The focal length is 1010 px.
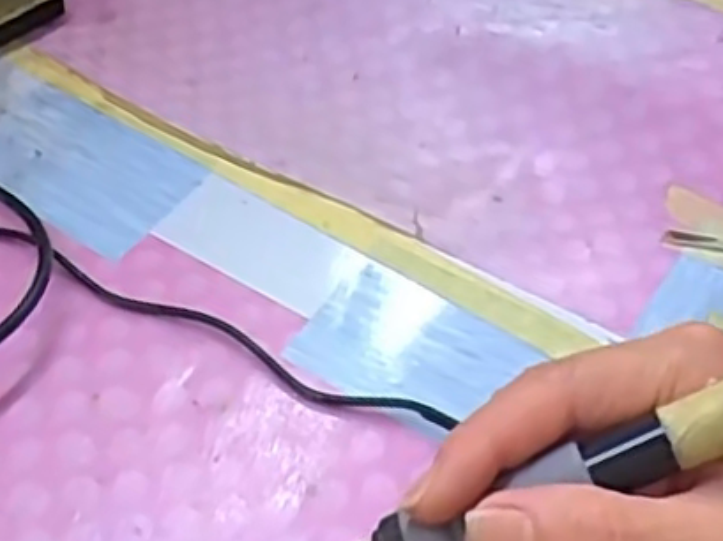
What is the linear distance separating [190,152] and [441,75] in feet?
0.42

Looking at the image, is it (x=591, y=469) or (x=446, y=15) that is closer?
(x=591, y=469)

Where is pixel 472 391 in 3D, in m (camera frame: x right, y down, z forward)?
(0.040, 0.043, 0.371)

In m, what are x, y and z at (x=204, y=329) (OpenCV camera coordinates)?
(-0.060, 0.022, 0.388)

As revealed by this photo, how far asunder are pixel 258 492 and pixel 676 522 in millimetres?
162

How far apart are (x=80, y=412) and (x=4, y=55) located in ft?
0.74

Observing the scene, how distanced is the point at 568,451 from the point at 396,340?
152mm

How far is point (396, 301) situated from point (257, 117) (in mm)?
128

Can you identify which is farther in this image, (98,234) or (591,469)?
(98,234)

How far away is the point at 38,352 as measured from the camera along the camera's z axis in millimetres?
384

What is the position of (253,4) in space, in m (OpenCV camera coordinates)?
(-0.057, -0.140, 0.520)

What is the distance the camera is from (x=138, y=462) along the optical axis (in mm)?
353

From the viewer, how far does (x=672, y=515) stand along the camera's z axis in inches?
8.82

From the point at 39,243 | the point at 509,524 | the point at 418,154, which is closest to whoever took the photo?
the point at 509,524

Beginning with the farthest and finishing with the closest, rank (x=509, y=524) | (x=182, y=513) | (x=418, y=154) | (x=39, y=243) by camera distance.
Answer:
(x=418, y=154) > (x=39, y=243) > (x=182, y=513) > (x=509, y=524)

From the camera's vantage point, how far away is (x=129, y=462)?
353 mm

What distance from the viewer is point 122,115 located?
18.46 inches

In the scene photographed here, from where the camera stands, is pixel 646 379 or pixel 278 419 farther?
pixel 278 419

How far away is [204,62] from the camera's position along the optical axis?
0.50 m

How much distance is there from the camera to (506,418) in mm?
241

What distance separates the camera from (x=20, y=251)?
1.346 ft

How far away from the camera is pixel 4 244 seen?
413mm

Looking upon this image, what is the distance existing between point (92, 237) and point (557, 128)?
21.5 cm
